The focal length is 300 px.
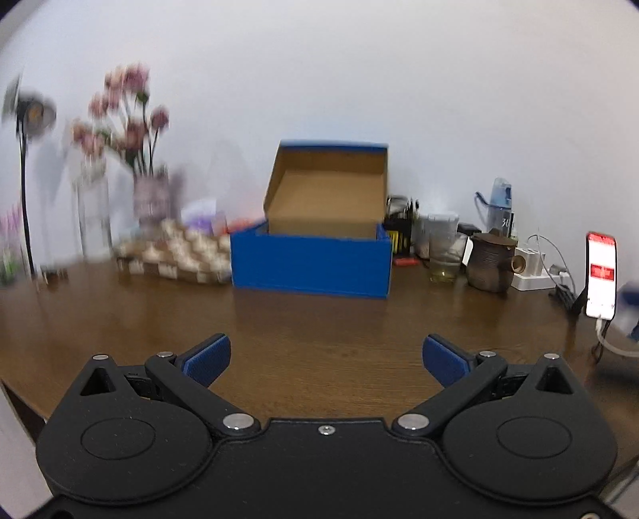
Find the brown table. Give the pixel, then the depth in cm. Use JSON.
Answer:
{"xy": [320, 331], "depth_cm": 40.5}

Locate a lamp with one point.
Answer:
[23, 167]

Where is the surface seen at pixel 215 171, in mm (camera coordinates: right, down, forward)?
(-361, -296, 884)

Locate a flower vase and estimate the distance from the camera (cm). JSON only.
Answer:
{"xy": [150, 196], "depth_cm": 78.5}

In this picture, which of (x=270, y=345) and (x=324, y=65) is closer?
(x=270, y=345)

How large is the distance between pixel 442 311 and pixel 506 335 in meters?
0.121

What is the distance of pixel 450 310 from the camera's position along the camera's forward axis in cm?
47.6

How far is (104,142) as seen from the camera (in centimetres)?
65.7

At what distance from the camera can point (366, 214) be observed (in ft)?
2.325

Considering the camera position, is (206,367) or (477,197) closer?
(206,367)

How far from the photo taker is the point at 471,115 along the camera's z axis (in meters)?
0.724

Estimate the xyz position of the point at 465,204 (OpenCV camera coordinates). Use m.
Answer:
(0.409, -0.172, 0.806)

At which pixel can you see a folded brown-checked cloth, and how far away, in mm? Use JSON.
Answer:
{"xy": [176, 256], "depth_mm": 604}

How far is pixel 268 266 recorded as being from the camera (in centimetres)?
53.2

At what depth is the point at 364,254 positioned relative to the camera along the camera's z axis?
1.649 ft

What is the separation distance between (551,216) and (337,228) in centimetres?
70.3

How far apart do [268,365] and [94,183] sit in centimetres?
75.5

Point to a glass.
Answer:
(443,252)

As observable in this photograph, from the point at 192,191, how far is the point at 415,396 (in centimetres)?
92.0

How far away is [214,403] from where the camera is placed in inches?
2.64

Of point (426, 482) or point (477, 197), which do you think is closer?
point (426, 482)

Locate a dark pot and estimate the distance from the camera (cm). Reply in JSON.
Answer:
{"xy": [491, 260], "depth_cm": 53.0}

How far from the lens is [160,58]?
0.779 metres
